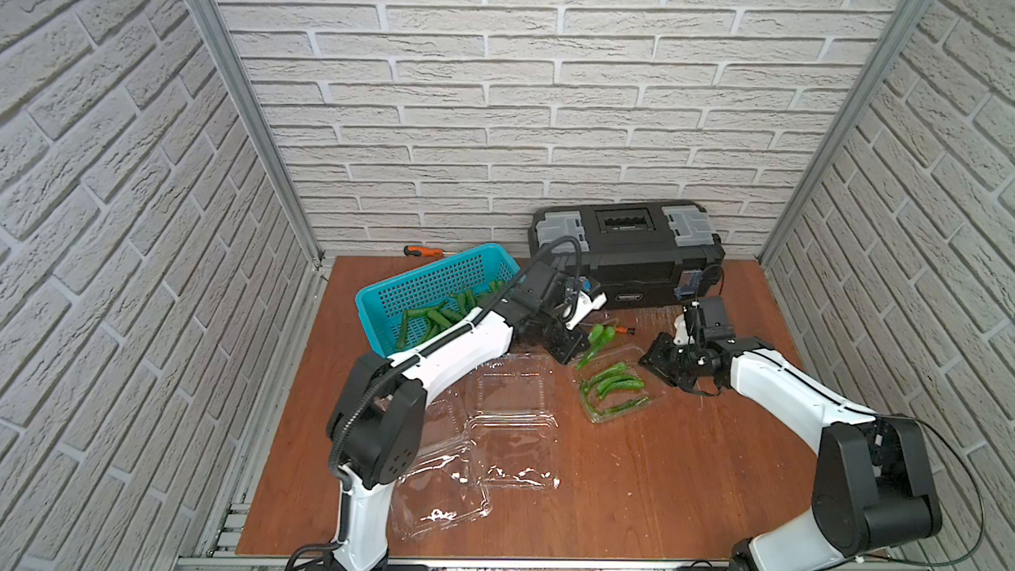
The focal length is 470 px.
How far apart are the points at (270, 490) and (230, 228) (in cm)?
49.7
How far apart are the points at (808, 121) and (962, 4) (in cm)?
28.2
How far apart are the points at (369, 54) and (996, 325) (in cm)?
109.3
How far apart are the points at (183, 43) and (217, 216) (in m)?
0.283
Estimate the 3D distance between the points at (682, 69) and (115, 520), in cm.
117.4
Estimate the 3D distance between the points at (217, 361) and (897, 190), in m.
1.271
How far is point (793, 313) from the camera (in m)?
1.164
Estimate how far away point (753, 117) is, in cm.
98.1
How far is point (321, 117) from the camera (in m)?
0.982
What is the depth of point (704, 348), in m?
0.699
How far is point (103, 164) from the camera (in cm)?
61.9
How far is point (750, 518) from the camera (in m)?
0.836
